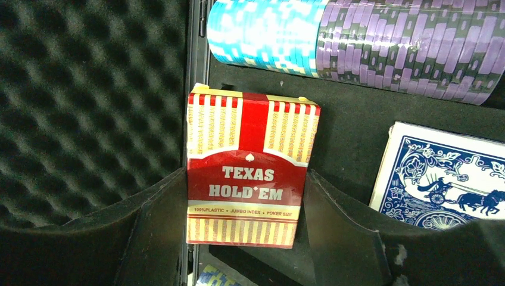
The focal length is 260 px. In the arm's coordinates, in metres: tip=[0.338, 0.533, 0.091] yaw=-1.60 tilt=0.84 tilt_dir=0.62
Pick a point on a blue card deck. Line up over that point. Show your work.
Blue card deck: pixel (439, 190)
Spot straight below the gripper: (247, 174)
Gap right in the picture ≈ 0.092 m
Gap up in the picture ≈ 0.006 m (measured in the arm's xy plane; from this camera angle, the point appears below the landing spot)
Picture right, in the arm's axes = (cos(yaw), sin(yaw)) = (cos(-1.60), sin(-1.60)) = (-0.029, -1.000)
Picture up, in the arm's axes = (-sin(yaw), cos(yaw)) = (1.000, -0.029)
Move = gap right × picture right + gap up × picture up = 0.092 × (-0.029, -1.000) + 0.006 × (1.000, -0.029) = (0.003, -0.092) m
Target = tip + move = (0.338, 0.533) + (0.003, -0.092) = (0.341, 0.441) m
Distance to move = √(0.003² + (-0.092)²) = 0.092 m
Lined up before the move (within 0.02 m)? 0.092 ≥ 0.02, so no
